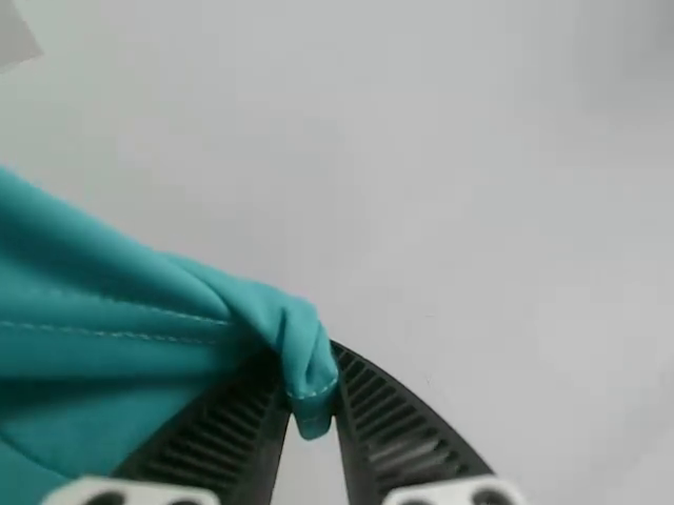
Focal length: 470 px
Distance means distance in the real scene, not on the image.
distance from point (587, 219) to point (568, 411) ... 16 cm
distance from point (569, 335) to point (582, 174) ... 14 cm
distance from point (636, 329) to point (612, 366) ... 4 cm
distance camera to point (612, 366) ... 42 cm
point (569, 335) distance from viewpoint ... 40 cm
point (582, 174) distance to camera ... 41 cm
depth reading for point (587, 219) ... 41 cm
